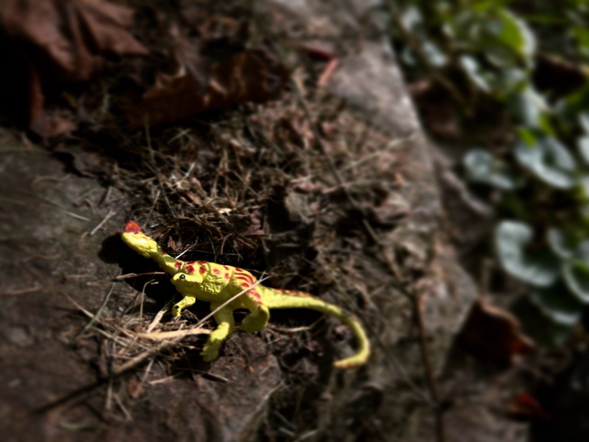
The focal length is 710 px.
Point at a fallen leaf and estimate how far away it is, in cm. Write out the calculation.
Location: (218, 92)
Endpoints: (126, 115), (284, 67)
Apparent size = sqrt((284 - 126)^2 + (115 - 67)^2) = 165 px
Real size: about 4.7 cm
Distance = focal length * real size / apparent size = 710 * 4.7 / 165 = 20.2 cm
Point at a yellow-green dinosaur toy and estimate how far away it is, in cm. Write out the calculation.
Location: (226, 288)
Endpoints: (120, 235), (368, 350)
Apparent size = sqrt((368 - 120)^2 + (350 - 235)^2) = 273 px
Real size: about 6.1 cm
Distance = focal length * real size / apparent size = 710 * 6.1 / 273 = 15.9 cm
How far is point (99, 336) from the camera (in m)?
0.15
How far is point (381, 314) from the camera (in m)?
0.22
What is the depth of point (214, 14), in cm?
24.1
